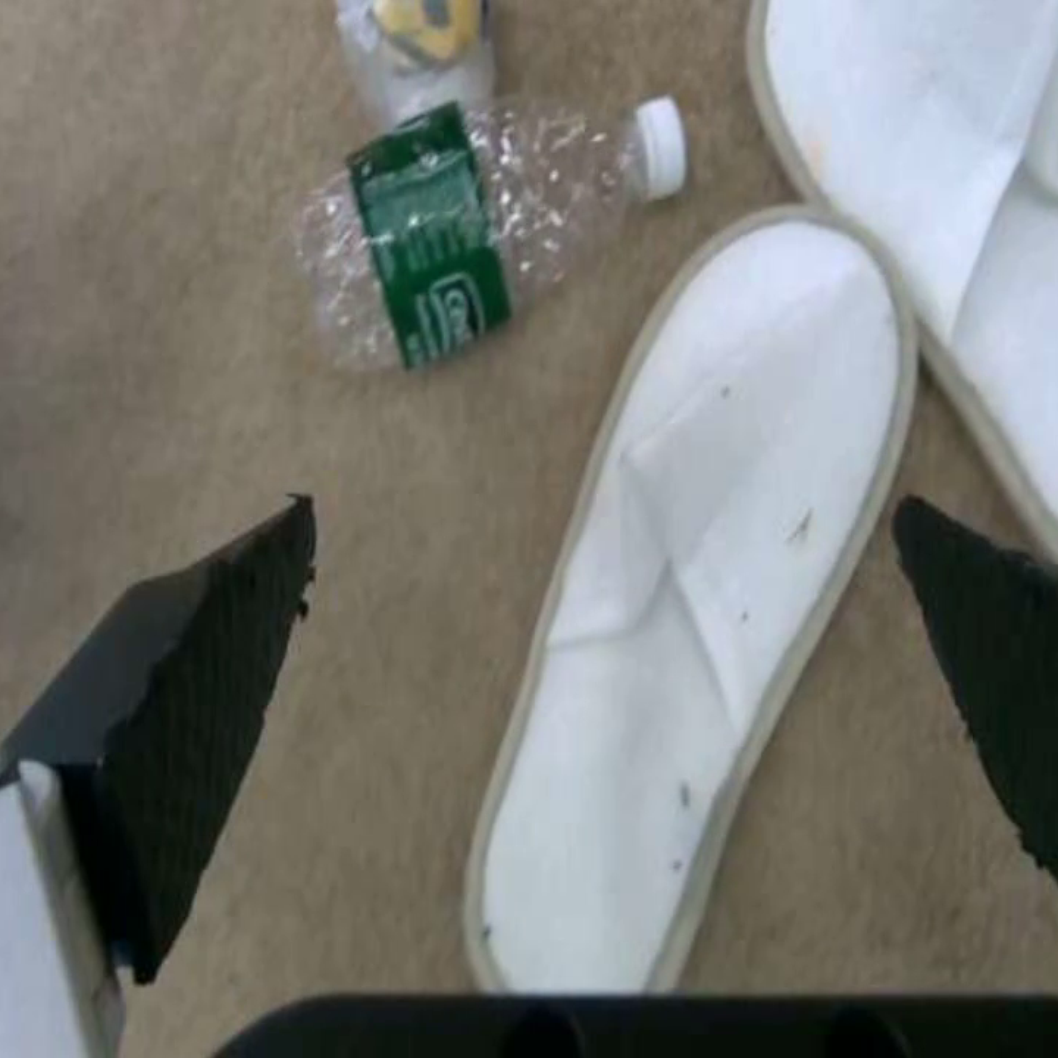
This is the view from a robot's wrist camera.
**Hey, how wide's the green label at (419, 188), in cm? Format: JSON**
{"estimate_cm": 4.9}

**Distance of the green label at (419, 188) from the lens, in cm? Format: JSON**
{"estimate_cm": 28.0}

